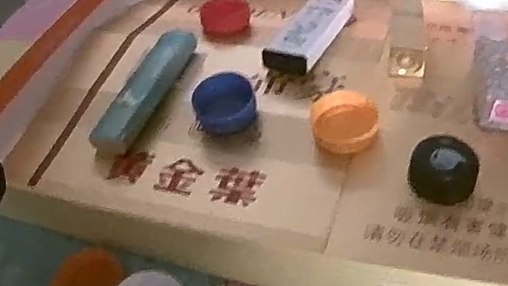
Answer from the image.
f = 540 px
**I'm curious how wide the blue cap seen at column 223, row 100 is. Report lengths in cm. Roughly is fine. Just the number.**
3

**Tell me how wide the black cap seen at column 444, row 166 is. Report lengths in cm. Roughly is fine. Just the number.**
3

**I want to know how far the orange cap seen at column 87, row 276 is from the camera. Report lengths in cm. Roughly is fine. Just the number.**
19

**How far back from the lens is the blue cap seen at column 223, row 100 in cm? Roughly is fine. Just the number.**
25

